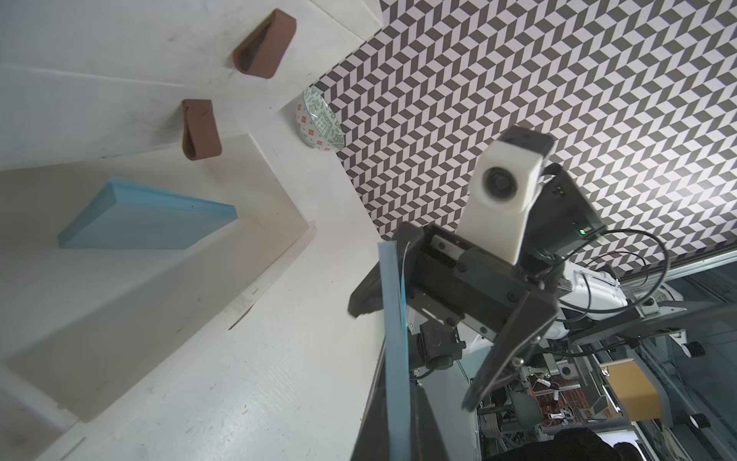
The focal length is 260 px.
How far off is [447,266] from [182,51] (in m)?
0.20

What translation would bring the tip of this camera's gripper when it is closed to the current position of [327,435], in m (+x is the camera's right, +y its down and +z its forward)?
(-0.085, 0.180, 0.242)

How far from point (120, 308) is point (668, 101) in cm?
92.6

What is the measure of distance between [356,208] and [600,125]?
1.926ft

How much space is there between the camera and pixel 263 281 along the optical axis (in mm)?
239

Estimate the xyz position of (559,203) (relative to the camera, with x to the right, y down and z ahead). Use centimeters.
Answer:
(14.3, -3.6, 22.1)

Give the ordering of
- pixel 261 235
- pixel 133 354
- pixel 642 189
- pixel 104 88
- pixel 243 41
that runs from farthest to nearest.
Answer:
1. pixel 642 189
2. pixel 261 235
3. pixel 133 354
4. pixel 243 41
5. pixel 104 88

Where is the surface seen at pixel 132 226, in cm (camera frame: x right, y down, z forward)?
(-18.1, -1.5, 18.0)

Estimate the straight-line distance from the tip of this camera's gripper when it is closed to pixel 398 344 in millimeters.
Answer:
20

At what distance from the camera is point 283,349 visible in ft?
1.06

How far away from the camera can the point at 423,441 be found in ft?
0.21

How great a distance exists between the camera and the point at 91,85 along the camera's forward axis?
109 mm

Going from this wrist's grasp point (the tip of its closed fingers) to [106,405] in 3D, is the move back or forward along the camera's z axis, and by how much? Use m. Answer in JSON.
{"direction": "forward", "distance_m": 0.036}

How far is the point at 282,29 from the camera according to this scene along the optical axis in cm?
13.9

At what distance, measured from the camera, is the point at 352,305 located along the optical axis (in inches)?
6.63

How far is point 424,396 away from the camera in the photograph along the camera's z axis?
0.09 metres

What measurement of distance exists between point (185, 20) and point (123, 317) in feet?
0.67

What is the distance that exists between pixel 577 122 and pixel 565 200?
0.52 meters

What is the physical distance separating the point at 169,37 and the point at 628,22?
75.6 cm

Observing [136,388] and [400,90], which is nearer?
[136,388]

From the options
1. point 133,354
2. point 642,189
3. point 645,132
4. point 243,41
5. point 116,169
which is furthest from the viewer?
point 642,189

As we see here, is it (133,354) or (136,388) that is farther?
(133,354)

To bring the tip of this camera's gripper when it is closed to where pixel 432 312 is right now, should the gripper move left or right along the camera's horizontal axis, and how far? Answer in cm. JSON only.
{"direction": "right", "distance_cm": 3.5}

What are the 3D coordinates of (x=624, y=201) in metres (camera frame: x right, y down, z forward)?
(0.580, -0.113, 0.643)

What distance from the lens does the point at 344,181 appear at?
0.64 m

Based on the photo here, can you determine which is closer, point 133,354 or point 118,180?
point 118,180

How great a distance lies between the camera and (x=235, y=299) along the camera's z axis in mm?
211
